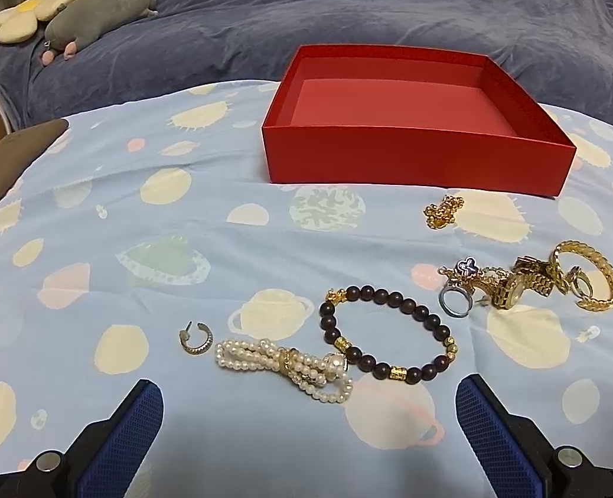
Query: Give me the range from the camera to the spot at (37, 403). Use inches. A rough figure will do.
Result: About 6 inches.
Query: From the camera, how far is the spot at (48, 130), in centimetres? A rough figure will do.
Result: About 41 centimetres.
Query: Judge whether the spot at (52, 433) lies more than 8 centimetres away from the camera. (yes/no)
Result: Yes.
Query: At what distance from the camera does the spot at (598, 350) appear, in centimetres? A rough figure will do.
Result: About 16 centimetres.
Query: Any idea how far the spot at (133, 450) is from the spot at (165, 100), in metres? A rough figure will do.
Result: About 0.44 metres.
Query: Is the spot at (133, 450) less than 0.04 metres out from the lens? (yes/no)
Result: No.
